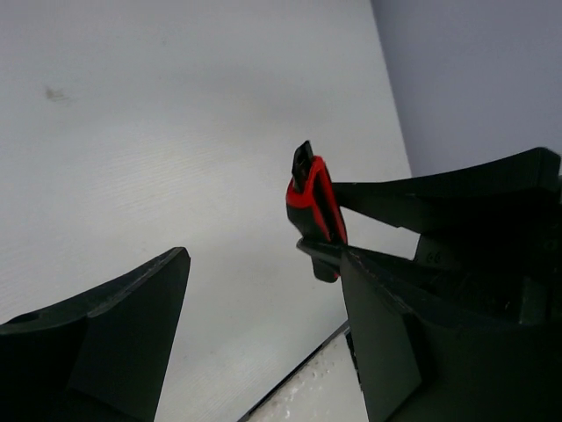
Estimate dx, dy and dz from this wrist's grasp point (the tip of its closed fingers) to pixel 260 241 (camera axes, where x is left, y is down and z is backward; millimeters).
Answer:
(19, 18, -335)

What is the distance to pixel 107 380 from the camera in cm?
8.0

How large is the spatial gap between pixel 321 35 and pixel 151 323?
60.0cm

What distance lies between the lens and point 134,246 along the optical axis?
0.37m

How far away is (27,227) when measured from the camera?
0.31 metres

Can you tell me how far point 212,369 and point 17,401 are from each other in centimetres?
40.6

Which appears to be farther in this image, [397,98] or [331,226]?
[397,98]

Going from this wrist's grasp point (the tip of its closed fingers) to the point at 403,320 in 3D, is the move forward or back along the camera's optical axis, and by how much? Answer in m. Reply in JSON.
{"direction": "back", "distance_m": 0.072}

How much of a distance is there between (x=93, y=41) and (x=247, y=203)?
0.25 metres

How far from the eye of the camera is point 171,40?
1.345ft

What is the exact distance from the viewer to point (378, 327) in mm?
97

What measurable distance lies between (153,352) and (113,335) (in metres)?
0.03

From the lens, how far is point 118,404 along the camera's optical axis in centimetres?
8.6

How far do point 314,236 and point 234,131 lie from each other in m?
0.30

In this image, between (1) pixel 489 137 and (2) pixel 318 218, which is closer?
(2) pixel 318 218

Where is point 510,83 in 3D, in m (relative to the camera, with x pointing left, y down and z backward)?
(-0.423, -0.240, -0.616)

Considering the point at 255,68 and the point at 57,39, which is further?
the point at 255,68

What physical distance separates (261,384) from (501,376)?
1.575 feet

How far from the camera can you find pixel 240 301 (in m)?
0.46

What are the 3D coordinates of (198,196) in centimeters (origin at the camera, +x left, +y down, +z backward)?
(9.7, -2.4, -42.6)

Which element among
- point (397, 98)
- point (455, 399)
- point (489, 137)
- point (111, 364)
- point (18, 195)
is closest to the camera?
point (455, 399)

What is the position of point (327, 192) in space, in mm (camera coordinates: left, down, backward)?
(-27, -13, -187)

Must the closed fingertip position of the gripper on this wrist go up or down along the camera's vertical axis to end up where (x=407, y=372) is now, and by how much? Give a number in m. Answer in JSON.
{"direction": "down", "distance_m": 0.018}

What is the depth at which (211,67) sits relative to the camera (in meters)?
0.44

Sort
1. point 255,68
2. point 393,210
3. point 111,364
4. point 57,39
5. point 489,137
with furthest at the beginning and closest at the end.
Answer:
point 489,137 > point 255,68 > point 57,39 > point 393,210 > point 111,364

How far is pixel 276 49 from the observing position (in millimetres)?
517

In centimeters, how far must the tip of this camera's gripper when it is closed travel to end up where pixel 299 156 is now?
4.9
